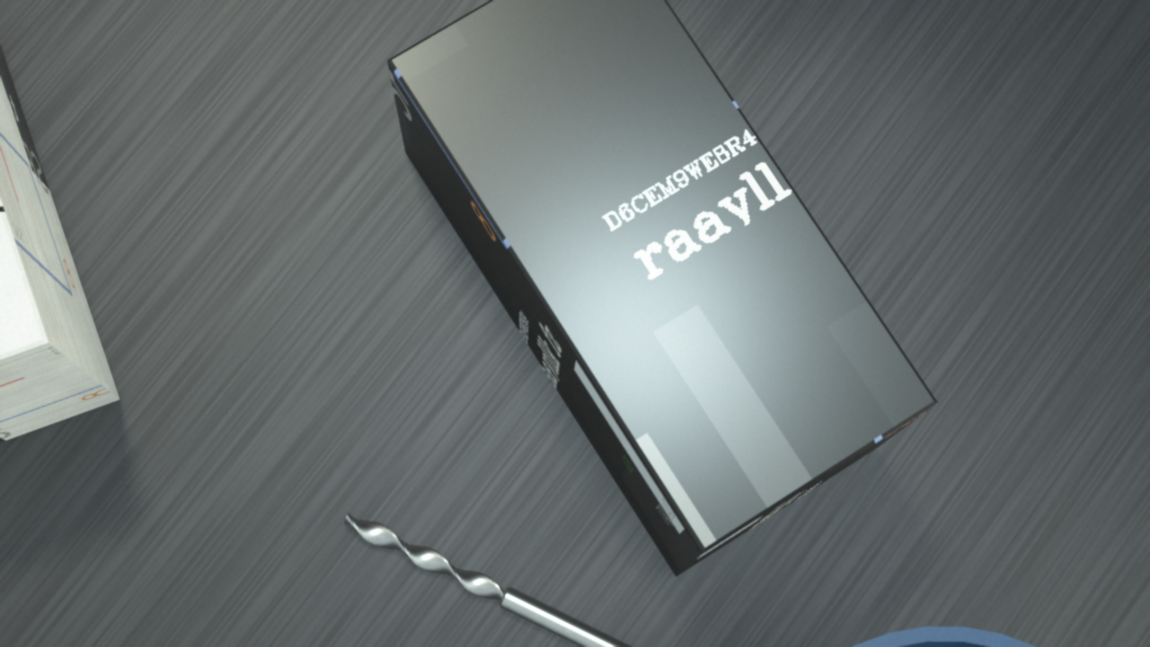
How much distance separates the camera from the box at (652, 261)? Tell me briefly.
Seen from the camera, the box at (652, 261) lies at a depth of 16.1 inches.
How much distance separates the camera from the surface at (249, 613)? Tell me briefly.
Seen from the camera, the surface at (249, 613) lies at a depth of 18.1 inches.
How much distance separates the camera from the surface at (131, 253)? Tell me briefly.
Seen from the camera, the surface at (131, 253) lies at a depth of 18.8 inches.
